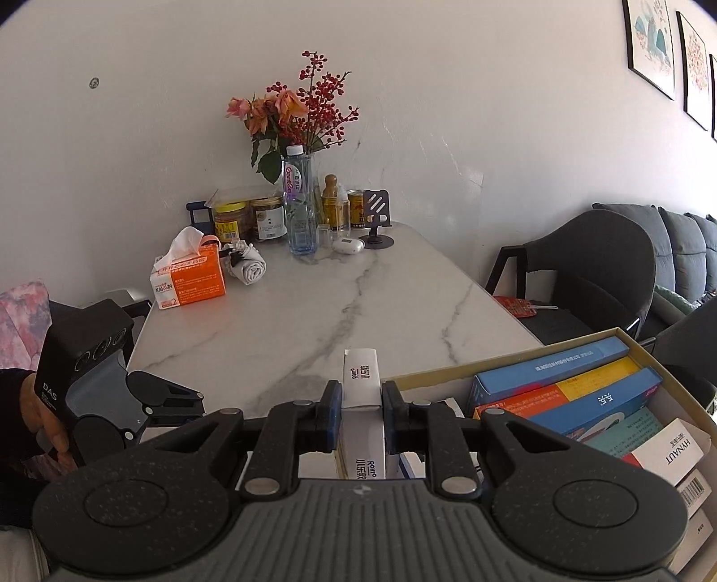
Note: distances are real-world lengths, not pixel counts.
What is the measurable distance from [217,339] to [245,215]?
1.221 ft

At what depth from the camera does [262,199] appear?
2.327ft

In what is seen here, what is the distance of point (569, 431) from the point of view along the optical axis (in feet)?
0.640

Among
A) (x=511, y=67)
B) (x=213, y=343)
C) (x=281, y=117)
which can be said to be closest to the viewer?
(x=213, y=343)

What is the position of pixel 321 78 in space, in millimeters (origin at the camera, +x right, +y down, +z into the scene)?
(-89, -532, 632)

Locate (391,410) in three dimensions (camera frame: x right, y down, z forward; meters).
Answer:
(0.010, 0.033, 0.107)

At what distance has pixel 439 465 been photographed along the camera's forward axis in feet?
0.216

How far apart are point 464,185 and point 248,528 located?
1.000 metres

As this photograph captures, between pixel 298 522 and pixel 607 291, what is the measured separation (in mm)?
1106

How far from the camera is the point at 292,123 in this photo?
57.7cm

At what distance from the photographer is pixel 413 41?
2.102 feet

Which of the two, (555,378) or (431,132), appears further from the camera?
(431,132)

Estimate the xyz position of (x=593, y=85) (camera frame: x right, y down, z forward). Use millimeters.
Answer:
(846, -822, 789)

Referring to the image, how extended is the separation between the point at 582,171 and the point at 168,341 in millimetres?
1364

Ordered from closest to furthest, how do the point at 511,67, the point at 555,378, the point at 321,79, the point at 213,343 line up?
1. the point at 555,378
2. the point at 213,343
3. the point at 321,79
4. the point at 511,67

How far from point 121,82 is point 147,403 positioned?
792 mm

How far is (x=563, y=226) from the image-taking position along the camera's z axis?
3.136ft

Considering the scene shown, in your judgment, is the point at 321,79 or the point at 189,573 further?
the point at 321,79

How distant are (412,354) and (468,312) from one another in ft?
0.468

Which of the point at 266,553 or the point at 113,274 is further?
the point at 113,274

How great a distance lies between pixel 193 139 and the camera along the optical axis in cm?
65.6

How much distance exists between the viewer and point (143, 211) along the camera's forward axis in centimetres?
70.9

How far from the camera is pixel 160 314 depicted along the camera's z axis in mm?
524
